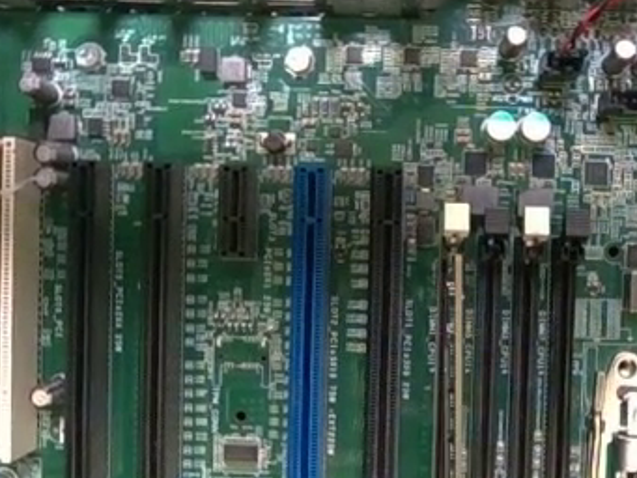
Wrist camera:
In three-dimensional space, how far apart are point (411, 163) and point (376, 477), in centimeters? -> 8.8 cm
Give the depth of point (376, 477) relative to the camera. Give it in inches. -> 7.9 in
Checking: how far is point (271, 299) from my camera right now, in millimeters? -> 209 mm
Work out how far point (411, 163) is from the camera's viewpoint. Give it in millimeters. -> 205 mm
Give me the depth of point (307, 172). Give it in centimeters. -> 19.9 cm
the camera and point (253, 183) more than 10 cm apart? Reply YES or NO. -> YES
